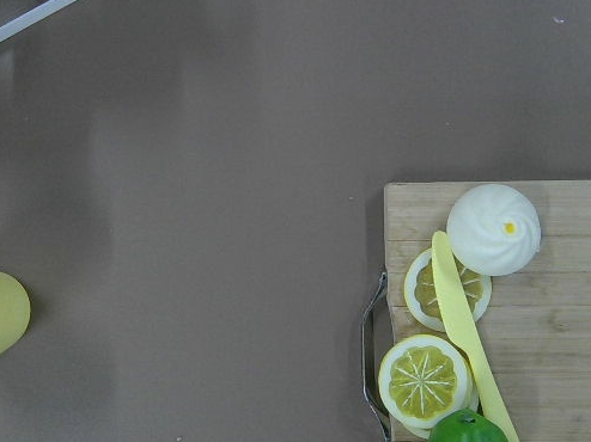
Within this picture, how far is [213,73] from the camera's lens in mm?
403

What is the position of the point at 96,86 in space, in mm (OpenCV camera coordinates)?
(-145, -98, 405)

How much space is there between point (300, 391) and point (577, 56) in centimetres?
31.3

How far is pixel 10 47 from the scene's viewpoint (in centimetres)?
40.7

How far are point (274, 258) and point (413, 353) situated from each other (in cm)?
11.4

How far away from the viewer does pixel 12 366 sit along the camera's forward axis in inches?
15.63

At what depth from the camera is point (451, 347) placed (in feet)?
1.182

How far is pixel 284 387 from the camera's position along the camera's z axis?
15.49 inches

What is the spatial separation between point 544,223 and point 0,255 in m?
0.383

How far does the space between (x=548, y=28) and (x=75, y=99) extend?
1.146ft

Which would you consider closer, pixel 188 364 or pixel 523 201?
pixel 523 201

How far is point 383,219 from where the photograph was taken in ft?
1.302

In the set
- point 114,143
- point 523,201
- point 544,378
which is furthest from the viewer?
point 114,143

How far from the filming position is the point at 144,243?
0.399 m

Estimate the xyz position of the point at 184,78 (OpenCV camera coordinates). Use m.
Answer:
(-0.081, -0.104, 0.404)

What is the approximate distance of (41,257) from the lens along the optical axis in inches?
15.75

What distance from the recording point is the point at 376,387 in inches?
15.40

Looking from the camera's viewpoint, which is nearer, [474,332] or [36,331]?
[474,332]

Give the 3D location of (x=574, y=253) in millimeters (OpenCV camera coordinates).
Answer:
(191, 22, 379)

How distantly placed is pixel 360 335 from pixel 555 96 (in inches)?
8.78

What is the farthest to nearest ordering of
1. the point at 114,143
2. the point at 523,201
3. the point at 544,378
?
the point at 114,143, the point at 544,378, the point at 523,201

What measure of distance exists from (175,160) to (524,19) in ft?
0.903

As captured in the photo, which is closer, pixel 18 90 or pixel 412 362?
pixel 412 362
